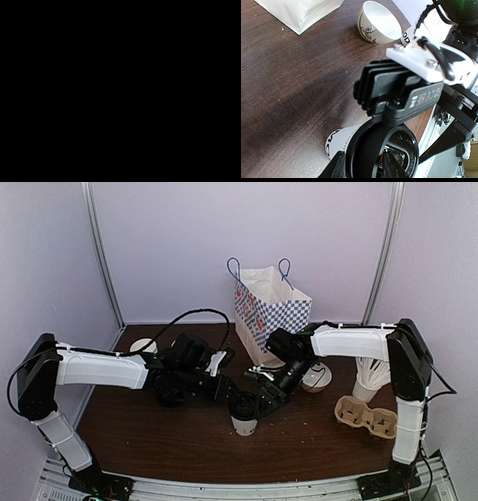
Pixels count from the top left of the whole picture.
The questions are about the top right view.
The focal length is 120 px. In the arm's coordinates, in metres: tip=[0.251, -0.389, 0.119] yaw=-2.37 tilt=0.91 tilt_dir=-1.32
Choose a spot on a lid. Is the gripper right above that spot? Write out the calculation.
Lid: pixel (367, 152)
Going straight down, the gripper lands at: (364, 157)
Offset right in the image ≈ -0.001 m
Offset up in the image ≈ 0.005 m
Image right, in the arm's axes = (cos(yaw), sin(yaw)) = (cos(-2.37), sin(-2.37)) = (-0.717, -0.697)
Image up, in the arm's axes = (-sin(yaw), cos(yaw)) = (0.697, -0.717)
Move = offset right × image right + offset up × image up = -0.001 × (-0.717, -0.697) + 0.005 × (0.697, -0.717) = (0.004, -0.003) m
Target = tip + move = (0.251, -0.389) + (0.004, -0.003) = (0.255, -0.392) m
Distance to move = √(0.004² + (-0.003)²) = 0.005 m
Lined up (within 0.02 m)? 0.005 < 0.02, so yes
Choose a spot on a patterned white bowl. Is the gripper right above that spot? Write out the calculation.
Patterned white bowl: pixel (378, 22)
Going straight down, the gripper lands at: (364, 157)
Offset right in the image ≈ 0.094 m
Offset up in the image ≈ 0.294 m
Image right, in the arm's axes = (cos(yaw), sin(yaw)) = (cos(-2.37), sin(-2.37)) = (-0.717, -0.697)
Image up, in the arm's axes = (-sin(yaw), cos(yaw)) = (0.697, -0.717)
Move = offset right × image right + offset up × image up = 0.094 × (-0.717, -0.697) + 0.294 × (0.697, -0.717) = (0.138, -0.276) m
Target = tip + move = (0.251, -0.389) + (0.138, -0.276) = (0.389, -0.665) m
Distance to move = √(0.138² + (-0.276)²) = 0.309 m
Lined up (within 0.02 m)? 0.309 ≥ 0.02, so no
